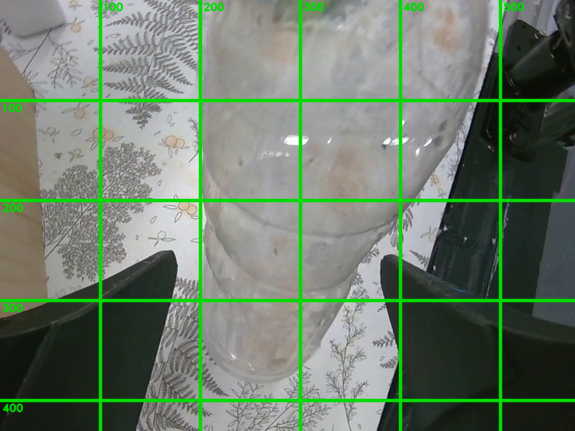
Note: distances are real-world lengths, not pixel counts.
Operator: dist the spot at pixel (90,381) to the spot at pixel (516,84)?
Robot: roughly 510 mm
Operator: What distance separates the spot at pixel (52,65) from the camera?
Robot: roughly 307 mm
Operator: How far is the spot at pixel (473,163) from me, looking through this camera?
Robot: roughly 392 mm
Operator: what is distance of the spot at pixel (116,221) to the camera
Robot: roughly 287 mm
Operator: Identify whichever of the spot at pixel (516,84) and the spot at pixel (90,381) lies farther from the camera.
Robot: the spot at pixel (516,84)
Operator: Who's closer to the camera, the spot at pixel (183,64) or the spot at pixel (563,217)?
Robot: the spot at pixel (183,64)
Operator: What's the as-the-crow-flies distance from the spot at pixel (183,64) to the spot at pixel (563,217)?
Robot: roughly 449 mm
